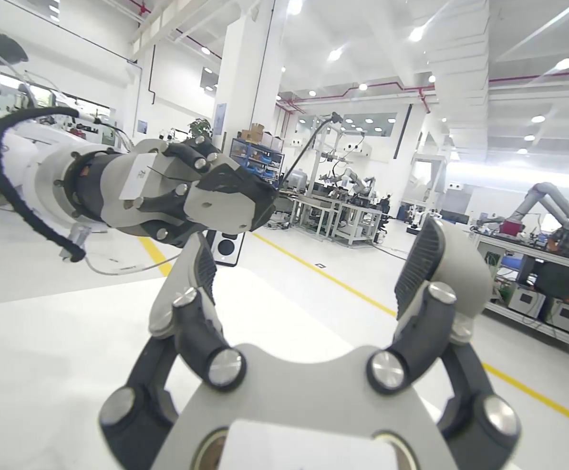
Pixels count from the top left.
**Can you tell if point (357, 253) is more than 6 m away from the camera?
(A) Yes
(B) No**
B

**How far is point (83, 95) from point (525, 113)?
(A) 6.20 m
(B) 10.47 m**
B

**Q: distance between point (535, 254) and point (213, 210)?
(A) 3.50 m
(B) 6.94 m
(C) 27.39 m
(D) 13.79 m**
A

